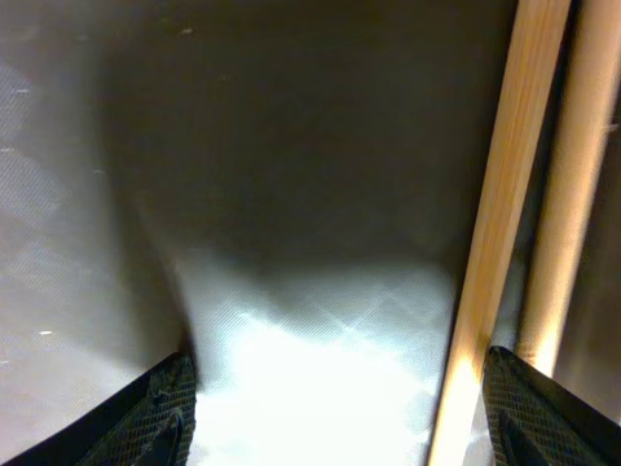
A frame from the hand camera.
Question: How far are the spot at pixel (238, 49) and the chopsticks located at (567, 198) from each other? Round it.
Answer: Approximately 0.07 m.

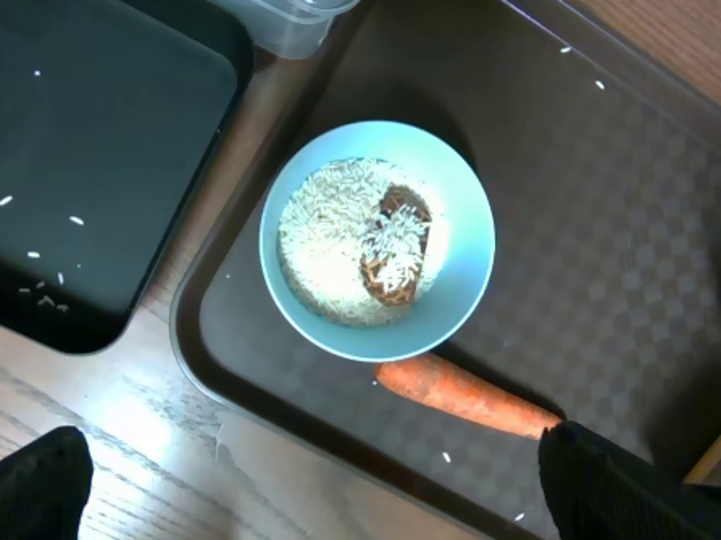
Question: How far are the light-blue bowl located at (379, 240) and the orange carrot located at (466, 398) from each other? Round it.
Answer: Approximately 0.10 m.

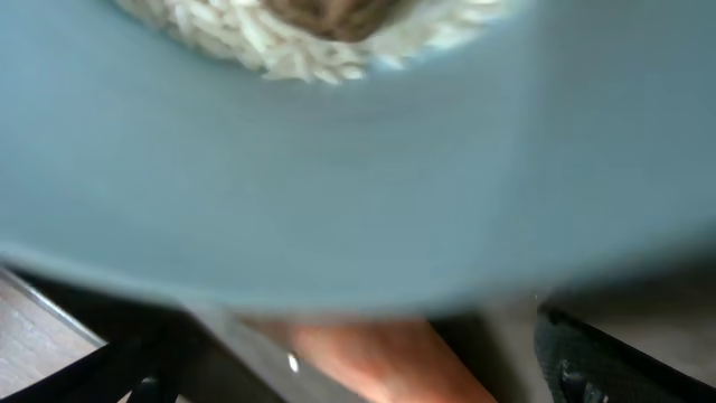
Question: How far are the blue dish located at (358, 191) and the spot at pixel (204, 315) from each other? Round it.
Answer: Approximately 0.09 m.

